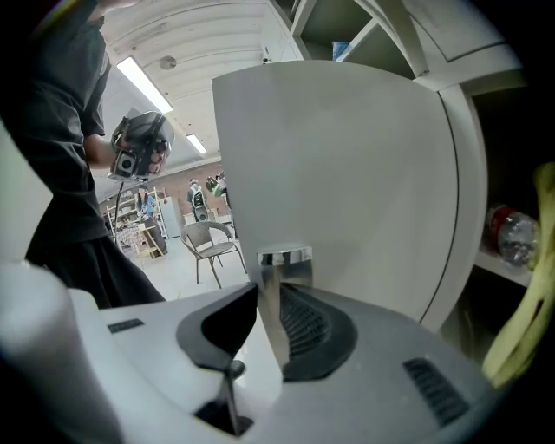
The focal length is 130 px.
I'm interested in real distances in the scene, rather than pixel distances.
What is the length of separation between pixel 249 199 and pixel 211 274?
1.791 m

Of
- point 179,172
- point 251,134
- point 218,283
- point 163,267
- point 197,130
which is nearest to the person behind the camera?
point 251,134

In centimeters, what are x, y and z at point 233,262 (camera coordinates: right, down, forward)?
(-55.0, 60.5, 181.9)

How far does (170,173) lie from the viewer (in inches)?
157.99

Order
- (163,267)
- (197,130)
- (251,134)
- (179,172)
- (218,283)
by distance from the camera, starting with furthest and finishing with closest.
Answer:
1. (179,172)
2. (197,130)
3. (163,267)
4. (218,283)
5. (251,134)

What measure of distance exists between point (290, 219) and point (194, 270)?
2.130 metres

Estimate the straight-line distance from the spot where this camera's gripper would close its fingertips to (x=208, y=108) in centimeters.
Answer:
348.7

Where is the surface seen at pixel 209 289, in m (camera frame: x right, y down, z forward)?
(-0.678, 0.749, 1.260)

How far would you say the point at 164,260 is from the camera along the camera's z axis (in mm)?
2217

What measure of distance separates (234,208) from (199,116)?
3.644 m

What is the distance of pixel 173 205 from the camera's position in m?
3.959

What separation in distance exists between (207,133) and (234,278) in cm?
390.4

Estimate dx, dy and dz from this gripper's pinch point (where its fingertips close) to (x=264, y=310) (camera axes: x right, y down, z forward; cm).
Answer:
(0.0, 3.1, 0.1)

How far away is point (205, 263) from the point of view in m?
1.901

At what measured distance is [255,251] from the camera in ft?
0.346

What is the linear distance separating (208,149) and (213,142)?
15.21 inches

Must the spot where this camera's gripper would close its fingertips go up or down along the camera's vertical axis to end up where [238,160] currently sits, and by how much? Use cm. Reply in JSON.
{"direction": "up", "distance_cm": 10.2}

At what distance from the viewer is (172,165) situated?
12.902 feet

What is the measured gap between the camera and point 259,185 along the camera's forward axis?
101 millimetres

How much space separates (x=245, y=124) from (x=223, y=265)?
1.927 metres

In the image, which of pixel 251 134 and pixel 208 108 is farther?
pixel 208 108

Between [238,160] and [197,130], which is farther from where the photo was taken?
[197,130]

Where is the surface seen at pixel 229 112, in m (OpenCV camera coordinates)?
(-0.038, -0.097, 0.095)

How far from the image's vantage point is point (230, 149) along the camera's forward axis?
0.326ft

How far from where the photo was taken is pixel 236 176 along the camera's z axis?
4.01 inches

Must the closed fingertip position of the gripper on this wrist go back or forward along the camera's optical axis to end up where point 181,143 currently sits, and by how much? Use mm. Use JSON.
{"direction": "forward", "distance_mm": 3068}

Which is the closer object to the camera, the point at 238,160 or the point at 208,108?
the point at 238,160
